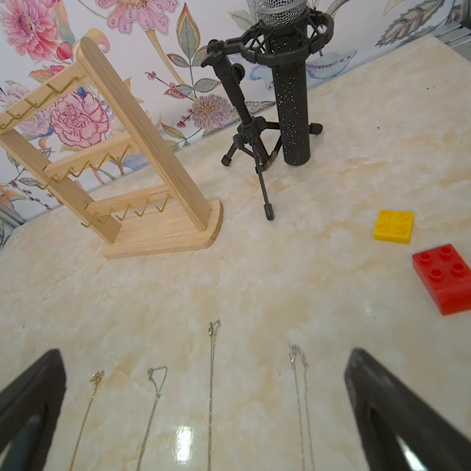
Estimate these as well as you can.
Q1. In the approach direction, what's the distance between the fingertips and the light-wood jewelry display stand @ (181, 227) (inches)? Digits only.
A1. 13.6

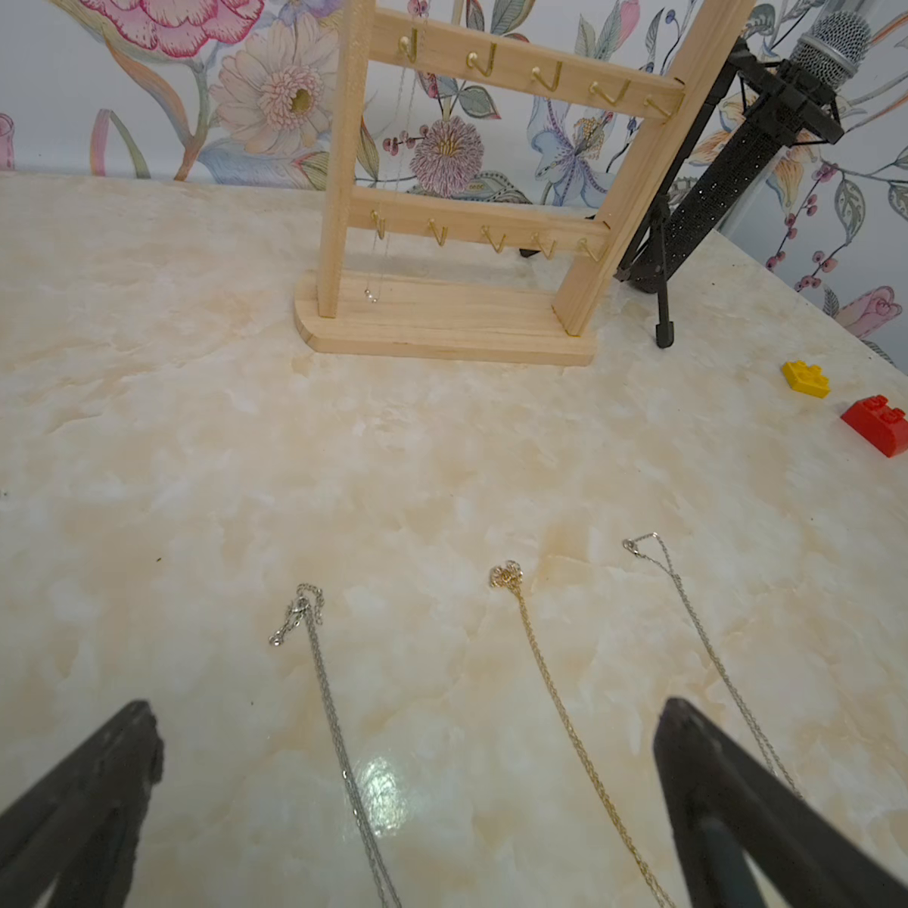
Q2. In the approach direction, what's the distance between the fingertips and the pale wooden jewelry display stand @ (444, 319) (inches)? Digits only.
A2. 13.3

